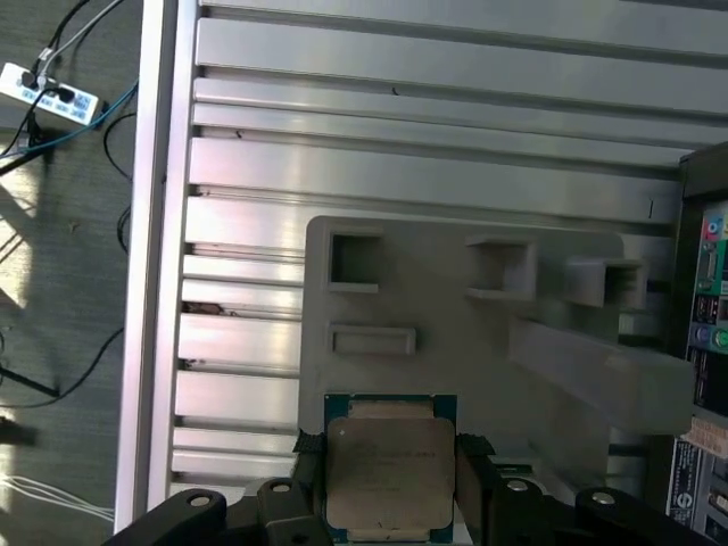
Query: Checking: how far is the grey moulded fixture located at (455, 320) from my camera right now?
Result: 31 cm
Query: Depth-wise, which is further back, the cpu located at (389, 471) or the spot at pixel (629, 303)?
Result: The spot at pixel (629, 303)
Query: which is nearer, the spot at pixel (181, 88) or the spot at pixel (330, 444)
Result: The spot at pixel (330, 444)
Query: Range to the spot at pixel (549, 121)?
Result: 31 cm
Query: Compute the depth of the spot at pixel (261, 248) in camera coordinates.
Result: 31 cm
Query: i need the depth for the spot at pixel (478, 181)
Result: 31 cm
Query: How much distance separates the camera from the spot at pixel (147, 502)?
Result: 31 cm
